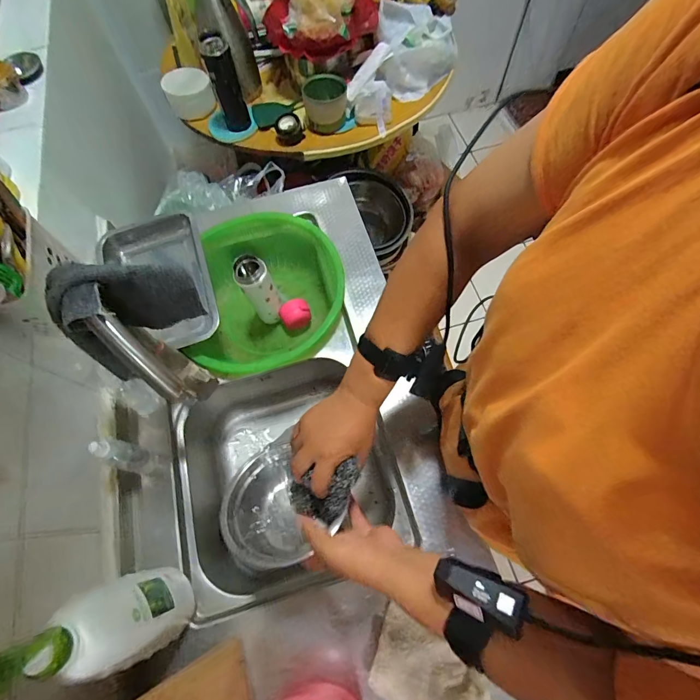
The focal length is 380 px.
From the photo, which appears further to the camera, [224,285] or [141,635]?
[224,285]

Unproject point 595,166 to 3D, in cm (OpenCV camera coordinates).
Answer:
(15.3, -11.4, 23.6)

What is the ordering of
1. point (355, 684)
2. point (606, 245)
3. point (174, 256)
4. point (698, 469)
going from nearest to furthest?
point (698, 469)
point (606, 245)
point (355, 684)
point (174, 256)

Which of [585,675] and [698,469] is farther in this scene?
[585,675]

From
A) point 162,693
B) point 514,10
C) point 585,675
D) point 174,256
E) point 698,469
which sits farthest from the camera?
point 514,10

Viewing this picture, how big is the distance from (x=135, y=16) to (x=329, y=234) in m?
0.85

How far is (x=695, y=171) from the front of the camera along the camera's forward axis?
17.9 centimetres

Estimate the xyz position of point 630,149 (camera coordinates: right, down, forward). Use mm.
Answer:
(158, -113, 213)

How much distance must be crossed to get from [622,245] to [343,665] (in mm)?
597

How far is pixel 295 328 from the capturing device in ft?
2.65

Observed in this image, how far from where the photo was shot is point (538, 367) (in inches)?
10.41

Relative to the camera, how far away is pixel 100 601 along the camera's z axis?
41.1 cm

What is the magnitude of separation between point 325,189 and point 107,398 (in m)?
0.61

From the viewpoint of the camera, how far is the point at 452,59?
3.075ft

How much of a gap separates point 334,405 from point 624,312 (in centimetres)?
30.5

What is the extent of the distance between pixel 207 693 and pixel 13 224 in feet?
1.99

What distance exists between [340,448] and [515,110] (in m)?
1.95

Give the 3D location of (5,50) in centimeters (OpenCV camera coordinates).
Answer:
(-82.9, -72.1, 91.3)

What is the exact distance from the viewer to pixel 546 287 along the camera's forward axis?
0.843ft

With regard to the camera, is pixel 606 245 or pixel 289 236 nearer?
pixel 606 245

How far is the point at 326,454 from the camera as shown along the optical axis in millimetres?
434

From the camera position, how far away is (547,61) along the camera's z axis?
1690mm

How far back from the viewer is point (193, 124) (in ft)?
3.12
